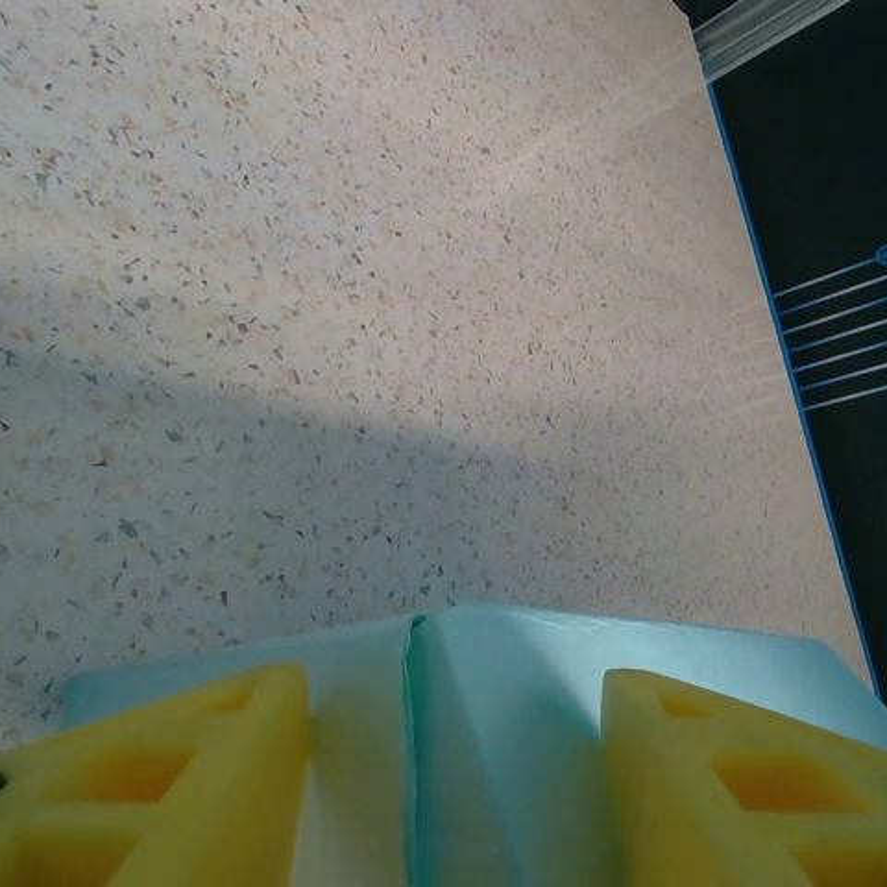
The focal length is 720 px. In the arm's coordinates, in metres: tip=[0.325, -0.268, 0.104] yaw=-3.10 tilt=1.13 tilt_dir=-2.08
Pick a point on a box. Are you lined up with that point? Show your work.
Box: pixel (481, 723)
Where the gripper would land, going straight down: (453, 706)
Offset right in the picture ≈ -0.007 m (measured parallel to the ground, though from here the point appears right of the landing spot)
Offset up in the picture ≈ -0.003 m
Picture right, in the arm's axes = (cos(yaw), sin(yaw)) = (cos(-3.10), sin(-3.10)) = (-0.999, -0.042)
Picture up, in the arm's axes = (-sin(yaw), cos(yaw)) = (0.042, -0.999)
Move = offset right × picture right + offset up × picture up = -0.007 × (-0.999, -0.042) + (-0.003) × (0.042, -0.999) = (0.007, 0.003) m
Target = tip + move = (0.325, -0.268) + (0.007, 0.003) = (0.332, -0.265) m
Distance to move = √(0.007² + 0.003²) = 0.008 m
Lined up (within 0.02 m)? 0.008 < 0.02, so yes
